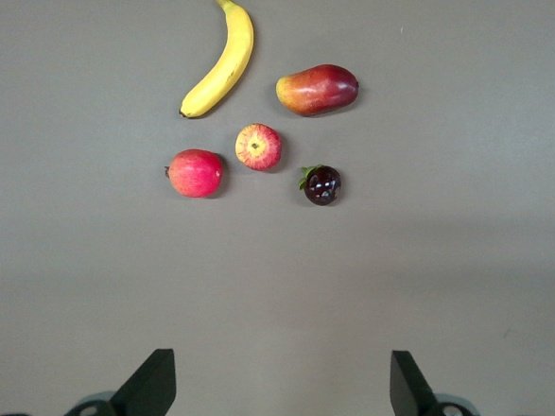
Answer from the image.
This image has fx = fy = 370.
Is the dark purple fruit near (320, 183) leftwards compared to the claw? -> No
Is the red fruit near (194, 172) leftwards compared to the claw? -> Yes
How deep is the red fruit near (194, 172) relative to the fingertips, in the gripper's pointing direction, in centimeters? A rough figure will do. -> 39 centimeters along the approach axis.
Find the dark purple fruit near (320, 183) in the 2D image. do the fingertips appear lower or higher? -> In the 2D image, the fingertips appear lower than the dark purple fruit near (320, 183).
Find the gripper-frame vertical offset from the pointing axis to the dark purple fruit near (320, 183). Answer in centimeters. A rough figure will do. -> Move 10 centimeters up.
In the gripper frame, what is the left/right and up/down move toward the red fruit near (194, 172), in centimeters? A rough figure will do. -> Go 16 centimeters left and 12 centimeters up.
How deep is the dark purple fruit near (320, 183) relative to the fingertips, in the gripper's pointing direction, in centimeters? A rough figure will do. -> Around 40 centimeters forward.
